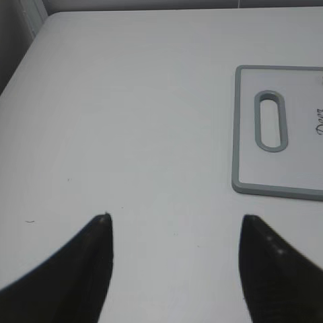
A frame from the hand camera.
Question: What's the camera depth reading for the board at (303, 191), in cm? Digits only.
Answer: 36.8

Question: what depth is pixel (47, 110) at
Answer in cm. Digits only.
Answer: 50.1

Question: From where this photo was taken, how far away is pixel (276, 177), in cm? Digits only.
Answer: 38.1

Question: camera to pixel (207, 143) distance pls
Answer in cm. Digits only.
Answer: 42.8

